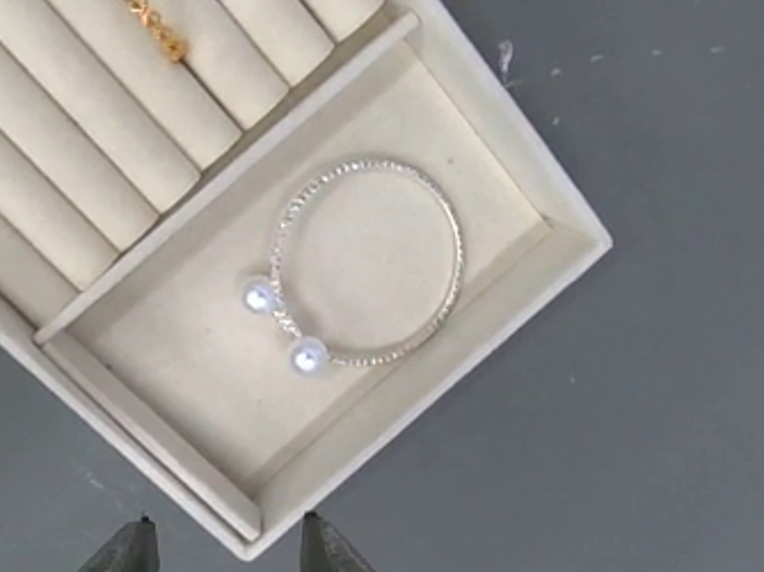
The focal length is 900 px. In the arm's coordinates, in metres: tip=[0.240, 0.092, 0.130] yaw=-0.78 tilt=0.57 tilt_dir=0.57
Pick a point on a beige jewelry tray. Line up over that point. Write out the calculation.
Beige jewelry tray: at (156, 358)
Going straight down, the gripper lands at: (179, 362)
Offset right in the picture: about -0.006 m
Offset up in the picture: about 0.001 m
Picture right, in the arm's axes = (cos(yaw), sin(yaw)) = (cos(-0.78), sin(-0.78)) = (0.711, -0.703)
Picture up, in the arm's axes = (-sin(yaw), cos(yaw)) = (0.703, 0.711)
Move = offset right * picture right + offset up * picture up = -0.006 * (0.711, -0.703) + 0.001 * (0.703, 0.711) = (-0.004, 0.005) m
Goal = tip + move = (0.240, 0.092) + (-0.004, 0.005) = (0.236, 0.097) m
Length of the move = sqrt((-0.004)^2 + 0.005^2) = 0.006 m
Lined up already (within 0.02 m)? 0.006 < 0.02, so yes
